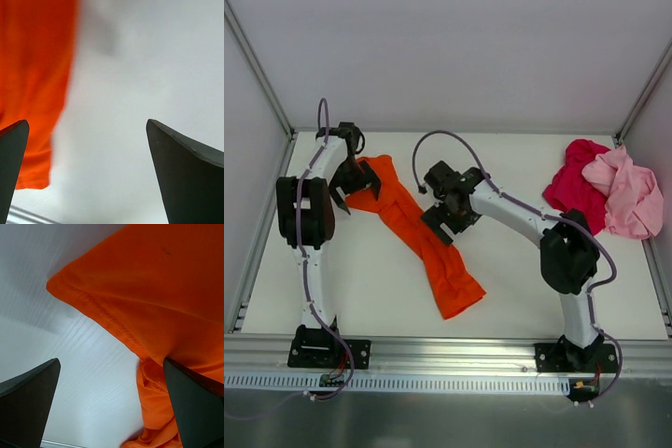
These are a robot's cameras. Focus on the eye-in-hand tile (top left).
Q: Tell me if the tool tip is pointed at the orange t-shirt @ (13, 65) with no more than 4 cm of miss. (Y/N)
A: N.
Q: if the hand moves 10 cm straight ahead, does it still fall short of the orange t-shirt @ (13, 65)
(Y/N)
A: N.
